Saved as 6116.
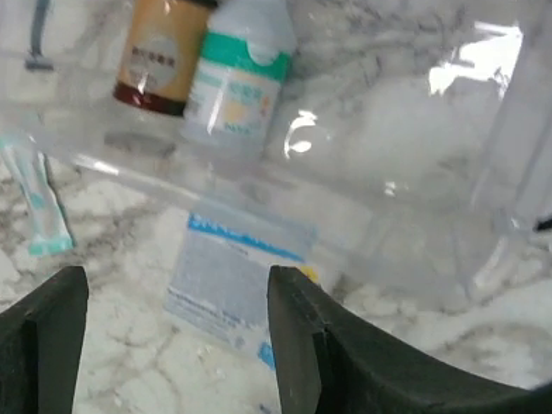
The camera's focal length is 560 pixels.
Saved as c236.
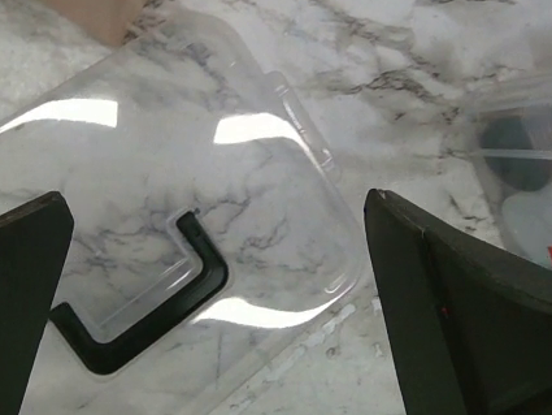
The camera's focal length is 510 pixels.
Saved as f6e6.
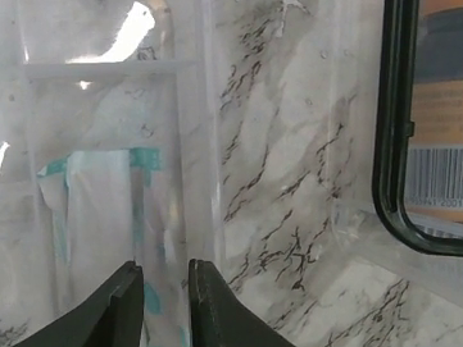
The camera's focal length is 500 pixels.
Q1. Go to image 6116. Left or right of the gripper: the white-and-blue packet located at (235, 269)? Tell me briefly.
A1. The white-and-blue packet located at (235, 269)? right.

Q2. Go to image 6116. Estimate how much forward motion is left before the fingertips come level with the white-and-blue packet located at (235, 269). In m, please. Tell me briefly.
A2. About 0.090 metres along the axis.

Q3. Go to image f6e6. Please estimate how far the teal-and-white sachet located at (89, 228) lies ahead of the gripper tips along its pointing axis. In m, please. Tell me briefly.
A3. 0.025 metres forward.

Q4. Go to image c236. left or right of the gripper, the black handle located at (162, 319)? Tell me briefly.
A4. Hmm, left.

